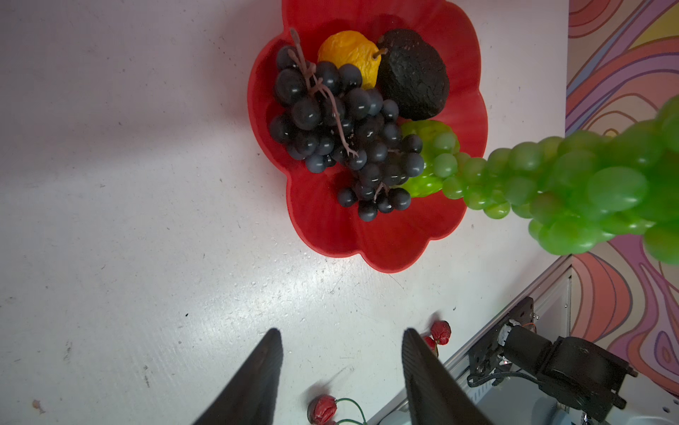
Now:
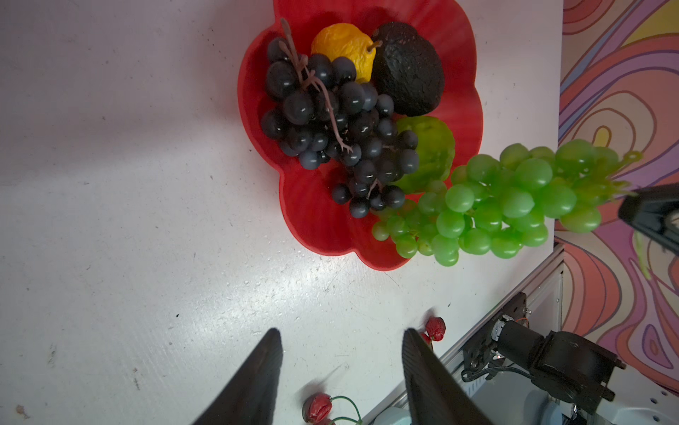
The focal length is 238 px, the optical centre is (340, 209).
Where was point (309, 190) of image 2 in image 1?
[316, 192]
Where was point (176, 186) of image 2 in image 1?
[187, 189]
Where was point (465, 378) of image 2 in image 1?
[471, 383]
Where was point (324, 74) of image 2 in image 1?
[330, 81]
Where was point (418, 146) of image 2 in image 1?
[423, 149]
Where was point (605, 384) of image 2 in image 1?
[616, 391]
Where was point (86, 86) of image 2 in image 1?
[104, 93]
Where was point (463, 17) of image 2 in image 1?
[468, 23]
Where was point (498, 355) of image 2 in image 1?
[504, 360]
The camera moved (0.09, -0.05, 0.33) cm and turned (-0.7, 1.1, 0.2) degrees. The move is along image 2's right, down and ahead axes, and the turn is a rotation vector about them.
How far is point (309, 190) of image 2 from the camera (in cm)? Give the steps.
In image 1: (316, 192)
Lens distortion: small
Corrected for the turn = (316, 192) rotated by (0.7, -1.1, -0.2) degrees = (311, 189)
Parallax in x = 311 - 309 = 2 px, too small to triangulate
Estimated depth: about 21.3 cm
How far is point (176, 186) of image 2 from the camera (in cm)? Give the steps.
In image 1: (187, 189)
Lens distortion: small
Corrected for the turn = (187, 189) rotated by (0.7, -1.1, -0.2) degrees = (180, 186)
Parallax in x = 180 - 176 = 4 px, too small to triangulate
Estimated depth: about 17.5 cm
